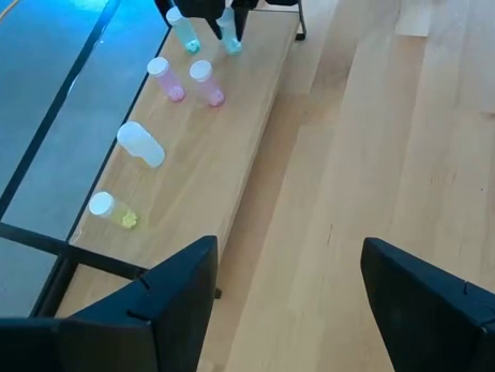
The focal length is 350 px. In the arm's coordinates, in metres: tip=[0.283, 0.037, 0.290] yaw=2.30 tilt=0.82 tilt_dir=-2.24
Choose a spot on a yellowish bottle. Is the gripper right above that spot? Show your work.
Yellowish bottle: at (109, 208)
Spot straight below the gripper: (320, 332)
Error right in the image ≈ -0.211 m
Error up in the image ≈ 0.120 m
Image right, in the arm's axes = (cos(yaw), sin(yaw)) = (cos(2.30), sin(2.30)) = (-0.666, 0.746)
Image up, in the arm's axes = (-sin(yaw), cos(yaw)) = (-0.746, -0.666)
Move = error right × image right + error up × image up = -0.211 × (-0.666, 0.746) + 0.120 × (-0.746, -0.666) = (0.051, -0.237) m
Target = tip + move = (0.283, 0.037) + (0.051, -0.237) = (0.334, -0.200) m
Distance to move = √(0.051² + (-0.237)²) = 0.242 m
Lined up (within 0.02 m)? 0.242 ≥ 0.02, so no
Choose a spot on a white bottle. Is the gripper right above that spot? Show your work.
White bottle: at (138, 143)
Spot straight below the gripper: (320, 332)
Error right in the image ≈ -0.190 m
Error up in the image ≈ 0.200 m
Image right, in the arm's axes = (cos(yaw), sin(yaw)) = (cos(2.30), sin(2.30)) = (-0.666, 0.746)
Image up, in the arm's axes = (-sin(yaw), cos(yaw)) = (-0.746, -0.666)
Move = error right × image right + error up × image up = -0.190 × (-0.666, 0.746) + 0.200 × (-0.746, -0.666) = (-0.023, -0.275) m
Target = tip + move = (0.283, 0.037) + (-0.023, -0.275) = (0.260, -0.238) m
Distance to move = √((-0.023)² + (-0.275)²) = 0.276 m
Lined up (within 0.02 m)? 0.276 ≥ 0.02, so no
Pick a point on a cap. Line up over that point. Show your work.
Cap: at (199, 70)
Spot straight below the gripper: (320, 332)
Error right in the image ≈ -0.113 m
Error up in the image ≈ 0.277 m
Image right, in the arm's axes = (cos(yaw), sin(yaw)) = (cos(2.30), sin(2.30)) = (-0.666, 0.746)
Image up, in the arm's axes = (-sin(yaw), cos(yaw)) = (-0.746, -0.666)
Move = error right × image right + error up × image up = -0.113 × (-0.666, 0.746) + 0.277 × (-0.746, -0.666) = (-0.131, -0.269) m
Target = tip + move = (0.283, 0.037) + (-0.131, -0.269) = (0.152, -0.232) m
Distance to move = √((-0.131)² + (-0.269)²) = 0.299 m
Lined up before the move (within 0.02 m)? 0.299 ≥ 0.02, so no
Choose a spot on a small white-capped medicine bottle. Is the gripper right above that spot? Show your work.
Small white-capped medicine bottle: at (211, 94)
Spot straight below the gripper: (320, 332)
Error right in the image ≈ -0.111 m
Error up in the image ≈ 0.274 m
Image right, in the arm's axes = (cos(yaw), sin(yaw)) = (cos(2.30), sin(2.30)) = (-0.666, 0.746)
Image up, in the arm's axes = (-sin(yaw), cos(yaw)) = (-0.746, -0.666)
Move = error right × image right + error up × image up = -0.111 × (-0.666, 0.746) + 0.274 × (-0.746, -0.666) = (-0.130, -0.265) m
Target = tip + move = (0.283, 0.037) + (-0.130, -0.265) = (0.153, -0.228) m
Distance to move = √((-0.130)² + (-0.265)²) = 0.295 m
Lined up (within 0.02 m)? 0.295 ≥ 0.02, so no
